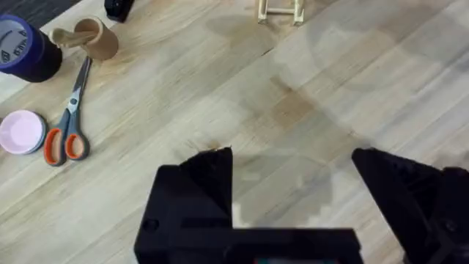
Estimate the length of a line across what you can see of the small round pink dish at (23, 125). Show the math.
Real size ≈ 8.0 cm
Opposite edges: (23, 110), (23, 154)
Apparent size = 154 − 110 = 44 px
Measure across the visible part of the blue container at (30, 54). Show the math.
Real size ≈ 9.9 cm
Opposite edges: (31, 26), (31, 81)
Apparent size = 81 − 26 = 55 px
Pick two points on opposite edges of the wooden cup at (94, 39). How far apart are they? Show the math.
Real size ≈ 5.2 cm
Opposite edges: (85, 49), (106, 28)
Apparent size = √((106 − 85)² + (49 − 28)²) = 30 px
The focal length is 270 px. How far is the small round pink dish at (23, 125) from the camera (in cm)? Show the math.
Distance from the camera = focal length × real size ÷ apparent size = 270 × 8.0 ÷ 44 = 49.1 cm
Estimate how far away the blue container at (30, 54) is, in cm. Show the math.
Distance from the camera = focal length × real size ÷ apparent size = 270 × 9.9 ÷ 55 = 48.6 cm
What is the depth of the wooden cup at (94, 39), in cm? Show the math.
Distance from the camera = focal length × real size ÷ apparent size = 270 × 5.2 ÷ 30 = 46.8 cm
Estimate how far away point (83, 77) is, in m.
0.503
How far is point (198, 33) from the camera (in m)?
0.514
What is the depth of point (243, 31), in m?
0.510
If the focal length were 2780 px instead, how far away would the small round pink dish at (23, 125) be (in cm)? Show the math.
Distance from the camera = focal length × real size ÷ apparent size = 2780 × 8.0 ÷ 44 = 505.5 cm
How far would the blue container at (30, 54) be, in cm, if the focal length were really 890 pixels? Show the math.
Distance from the camera = focal length × real size ÷ apparent size = 890 × 9.9 ÷ 55 = 160.2 cm
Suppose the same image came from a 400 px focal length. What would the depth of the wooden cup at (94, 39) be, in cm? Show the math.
Distance from the camera = focal length × real size ÷ apparent size = 400 × 5.2 ÷ 30 = 69.3 cm
